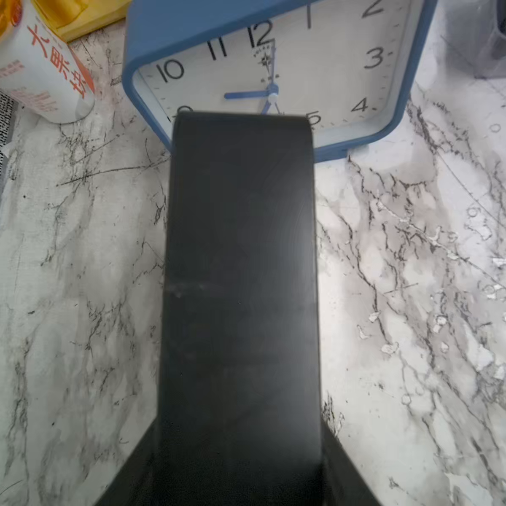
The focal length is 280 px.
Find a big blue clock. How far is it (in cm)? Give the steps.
Pixel: (278, 65)
Edges: (122, 81), (413, 81)
Size in pixels = 413 - 122 = 291 px
Real size ≈ 14.7 cm
Distance = focal length · real size / size in pixels = 280 · 14.7 / 291 = 14.1 cm
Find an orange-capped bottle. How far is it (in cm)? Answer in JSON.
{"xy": [7, 49], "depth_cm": 20.3}
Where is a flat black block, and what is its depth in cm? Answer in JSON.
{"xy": [239, 285], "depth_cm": 7.0}
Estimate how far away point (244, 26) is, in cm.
11.3
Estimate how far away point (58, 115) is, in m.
0.27
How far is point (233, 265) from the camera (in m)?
0.07
